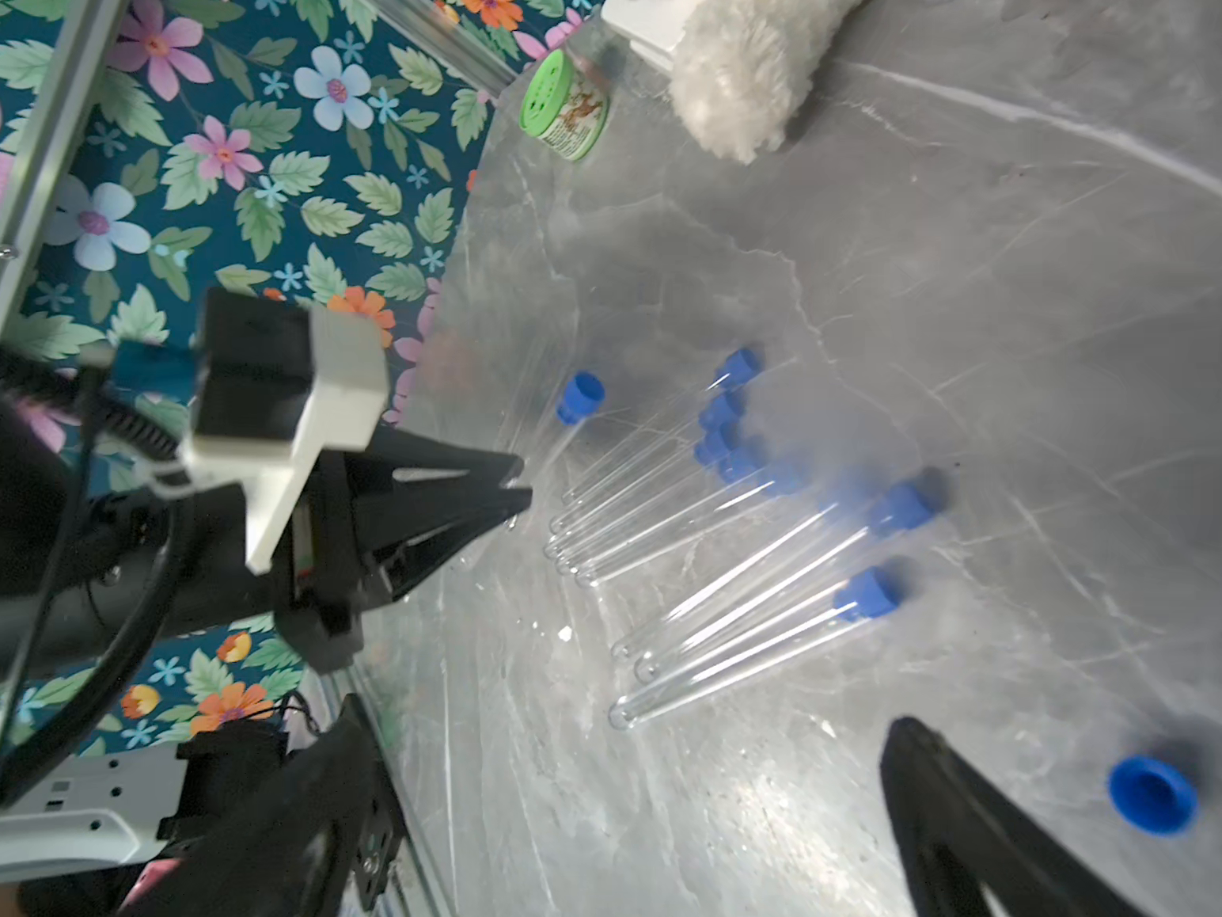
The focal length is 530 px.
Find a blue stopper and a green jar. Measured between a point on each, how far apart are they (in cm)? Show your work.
Blue stopper: at (1153, 796), depth ~ 13.3 cm
Green jar: at (563, 116), depth ~ 44.8 cm
Gap across the image ~ 38.4 cm
Depth gap = 44.8 - 13.3 = 31.5 cm
Distance = sqrt(gap across the image**2 + depth gap**2) = sqrt(38.4**2 + 31.5**2) = 49.7 cm
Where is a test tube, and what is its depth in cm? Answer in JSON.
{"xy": [863, 598], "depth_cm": 19.4}
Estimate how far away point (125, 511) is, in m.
0.20
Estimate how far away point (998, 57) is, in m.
0.22
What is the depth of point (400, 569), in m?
0.22
